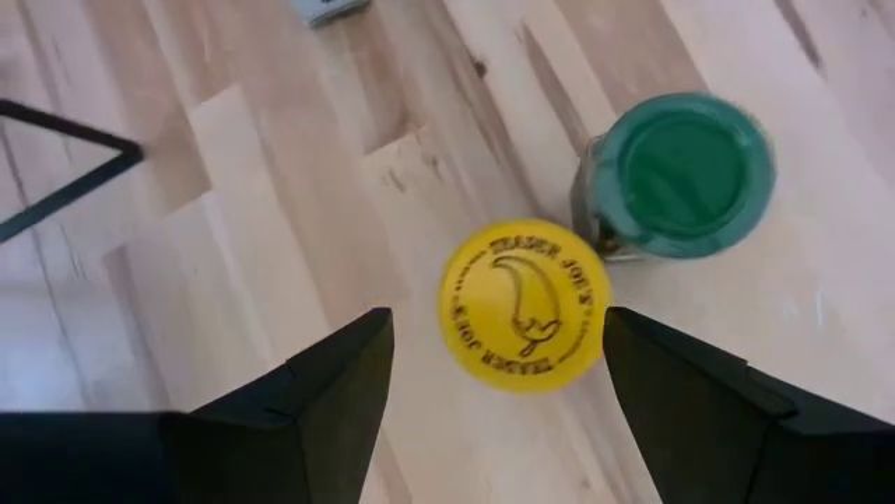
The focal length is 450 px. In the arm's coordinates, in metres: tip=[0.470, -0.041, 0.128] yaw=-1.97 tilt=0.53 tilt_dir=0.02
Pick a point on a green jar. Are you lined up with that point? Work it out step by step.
Green jar: at (681, 172)
Where the gripper would land: (501, 332)
Offset right in the image ≈ 0.049 m
Offset up in the image ≈ 0.043 m
Image right, in the arm's axes = (cos(yaw), sin(yaw)) = (cos(-1.97), sin(-1.97)) = (-0.389, -0.921)
Image up, in the arm's axes = (-sin(yaw), cos(yaw)) = (0.921, -0.389)
Move = offset right × image right + offset up × image up = 0.049 × (-0.389, -0.921) + 0.043 × (0.921, -0.389) = (0.021, -0.062) m
Goal = tip + move = (0.470, -0.041) + (0.021, -0.062) = (0.491, -0.103) m
Length of the move = √(0.021² + (-0.062)²) = 0.065 m
Lined up (within 0.02 m)? 0.065 ≥ 0.02, so no
